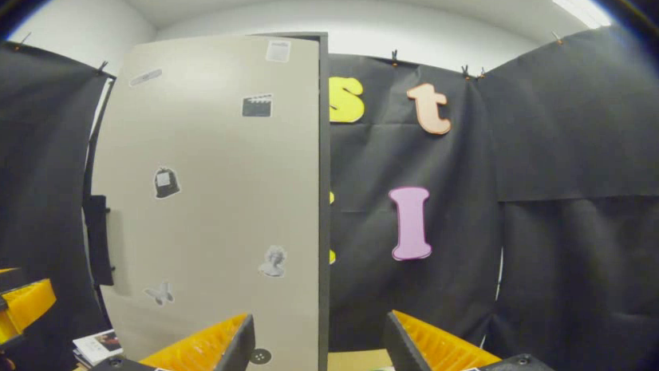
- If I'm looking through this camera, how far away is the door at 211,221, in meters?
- 0.319 m, roughly.
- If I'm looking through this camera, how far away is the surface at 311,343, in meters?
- Roughly 0.328 m from the viewpoint.
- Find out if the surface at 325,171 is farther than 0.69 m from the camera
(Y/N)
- N
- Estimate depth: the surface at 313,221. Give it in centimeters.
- The surface at 313,221 sits about 35.3 cm away.
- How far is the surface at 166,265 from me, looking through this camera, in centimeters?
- Estimated at 29.4 cm.
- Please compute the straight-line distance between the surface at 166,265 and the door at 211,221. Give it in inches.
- 4.1 in
